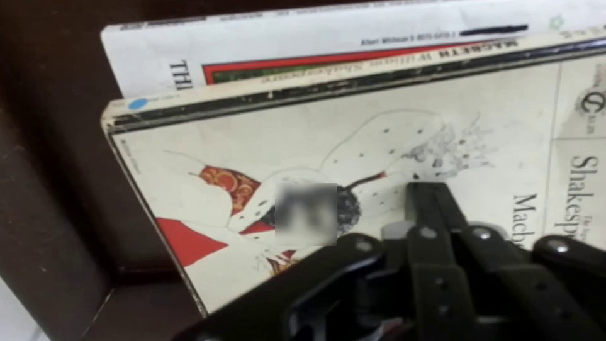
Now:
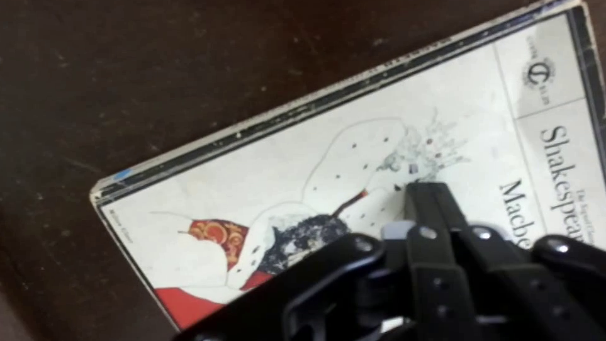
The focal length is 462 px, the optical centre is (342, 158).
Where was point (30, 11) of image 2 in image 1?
out of view
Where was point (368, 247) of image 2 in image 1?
on the gripper
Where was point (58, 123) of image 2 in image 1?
out of view
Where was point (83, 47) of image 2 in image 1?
out of view
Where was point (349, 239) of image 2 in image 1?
on the gripper
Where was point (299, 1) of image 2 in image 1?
out of view
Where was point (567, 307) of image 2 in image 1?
on the gripper
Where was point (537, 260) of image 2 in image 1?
on the gripper
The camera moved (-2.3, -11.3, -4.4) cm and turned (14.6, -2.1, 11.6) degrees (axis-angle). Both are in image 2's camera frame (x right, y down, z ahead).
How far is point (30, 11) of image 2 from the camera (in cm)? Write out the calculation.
Match in image 1: out of view, so can't triangulate
Estimated depth ≈ 15.1 cm
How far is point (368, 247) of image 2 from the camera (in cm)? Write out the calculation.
Match in image 1: it moves with the camera, so can't triangulate
Estimated depth ≈ 11.8 cm
